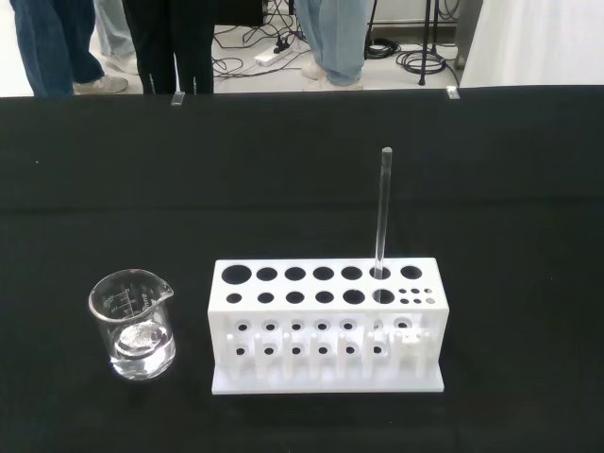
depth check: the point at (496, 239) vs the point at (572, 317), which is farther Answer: point at (496, 239)
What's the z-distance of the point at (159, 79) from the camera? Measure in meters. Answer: 2.08
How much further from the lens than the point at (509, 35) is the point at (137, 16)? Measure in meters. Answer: 0.32
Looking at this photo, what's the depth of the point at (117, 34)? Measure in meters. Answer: 2.60
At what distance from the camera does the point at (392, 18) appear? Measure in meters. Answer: 2.93
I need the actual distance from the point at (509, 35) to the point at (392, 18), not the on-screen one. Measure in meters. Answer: 1.42
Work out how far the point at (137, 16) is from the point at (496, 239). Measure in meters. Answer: 1.60
